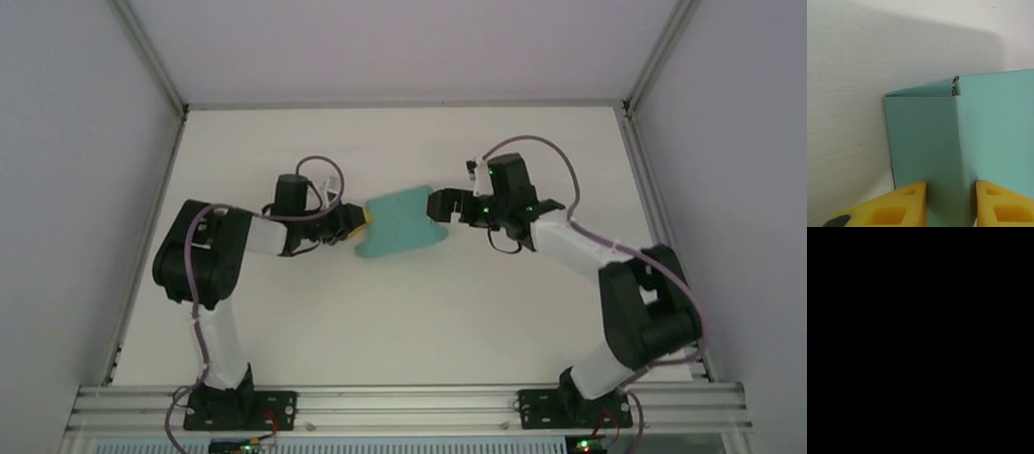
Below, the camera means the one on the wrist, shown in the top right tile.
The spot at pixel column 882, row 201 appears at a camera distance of 7.5 centimeters.
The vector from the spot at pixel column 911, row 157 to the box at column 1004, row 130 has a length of 5.0 centimeters.
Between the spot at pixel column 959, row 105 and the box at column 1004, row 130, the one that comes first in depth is the spot at pixel column 959, row 105.
